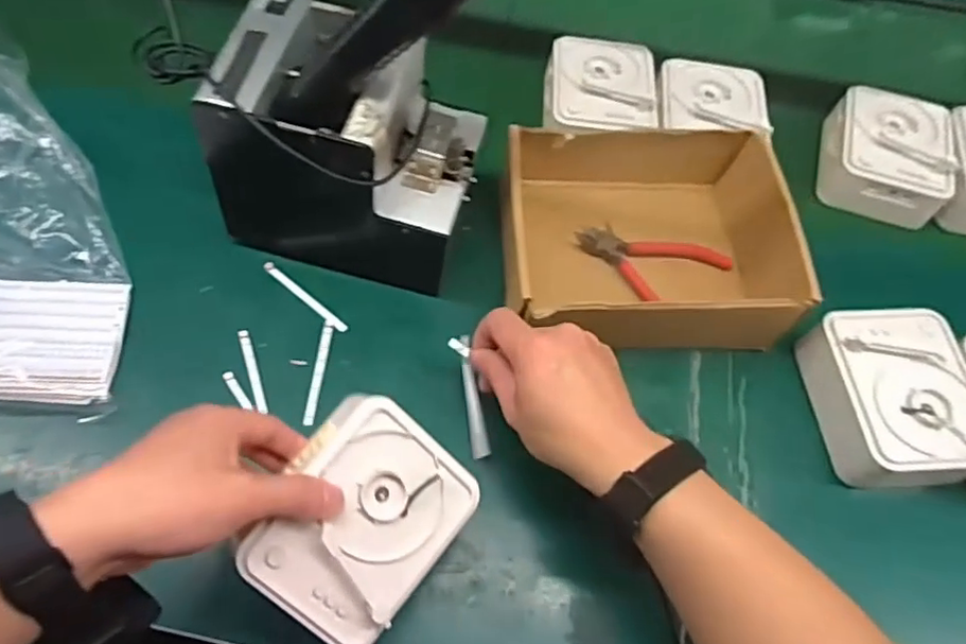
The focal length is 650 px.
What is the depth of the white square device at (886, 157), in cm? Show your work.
Edge pixels: (817, 159), (957, 159)
Physical size ≈ 13.2 cm
Size in the image = 957 − 817 = 140 px
Depth = focal length × physical size ÷ size in the image = 650 × 13.2 ÷ 140 = 61.3 cm
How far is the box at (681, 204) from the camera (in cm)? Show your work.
Edge pixels: (503, 242), (807, 242)
Physical size ≈ 24.8 cm
Size in the image = 807 − 503 = 304 px
Depth = focal length × physical size ÷ size in the image = 650 × 24.8 ÷ 304 = 53.0 cm
